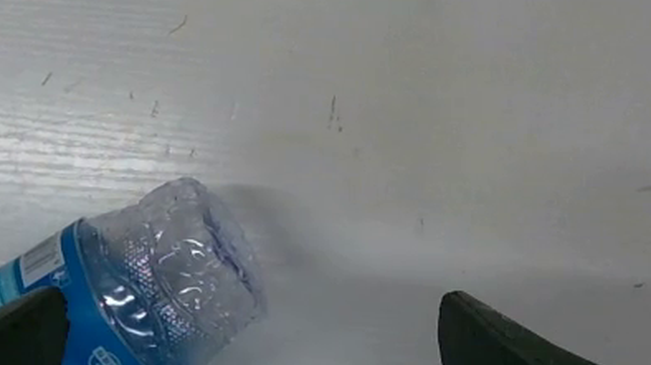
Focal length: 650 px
What's the sideways correction so the jaws line up with the blue-labelled bottle seen at <164, 293>? Use a full sentence.
In the left-right direction, the blue-labelled bottle seen at <164, 293> is displaced from the claw by 2.8 cm left.
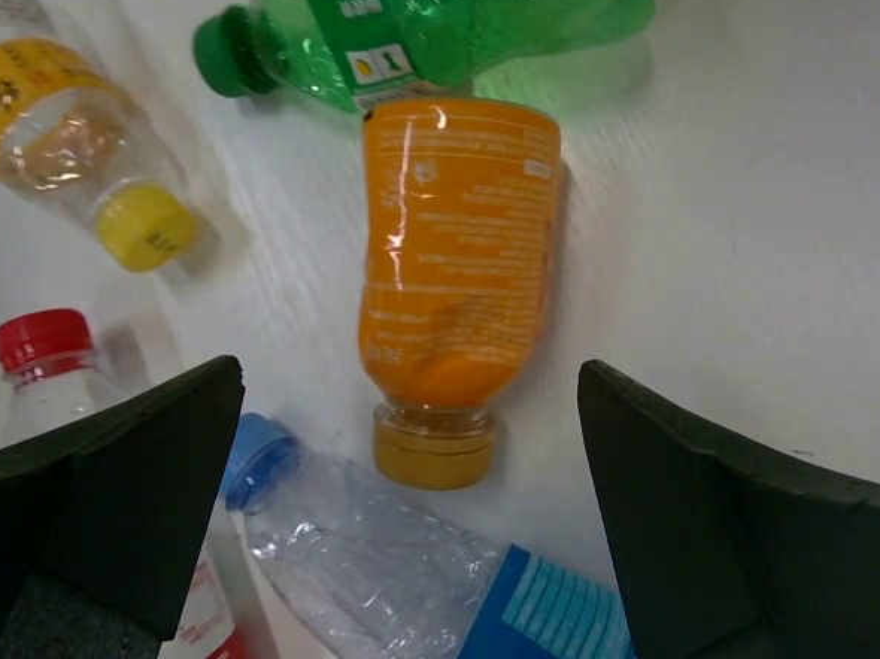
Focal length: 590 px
What's the sideways correction so the jaws line up with the yellow-labelled bottle seen at <51, 123>? Use a full sentence.
In the left-right direction, the yellow-labelled bottle seen at <51, 123> is displaced from the claw by 13.2 cm left.
